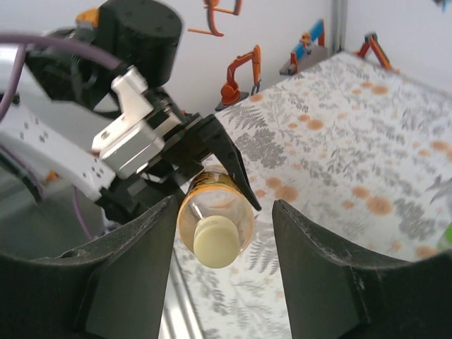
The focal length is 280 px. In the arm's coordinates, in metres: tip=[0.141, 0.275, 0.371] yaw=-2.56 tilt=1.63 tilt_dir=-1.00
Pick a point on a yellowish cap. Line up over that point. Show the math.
Yellowish cap: pixel (215, 241)
Where the gripper would land: (238, 237)
Offset right in the picture ≈ -0.014 m
Offset up in the picture ≈ -0.003 m
Picture right, in the arm's axes = (cos(yaw), sin(yaw)) = (cos(-2.56), sin(-2.56)) = (-0.836, -0.549)
Picture up, in the arm's axes = (-sin(yaw), cos(yaw)) = (0.549, -0.836)
Move = offset right × picture right + offset up × picture up = -0.014 × (-0.836, -0.549) + (-0.003) × (0.549, -0.836) = (0.010, 0.010) m
Goal = tip + move = (0.141, 0.275) + (0.010, 0.010) = (0.151, 0.285) m
Length of the move = √(0.010² + 0.010²) = 0.014 m
Lined up before the move (within 0.02 m)? 0.014 < 0.02, so yes
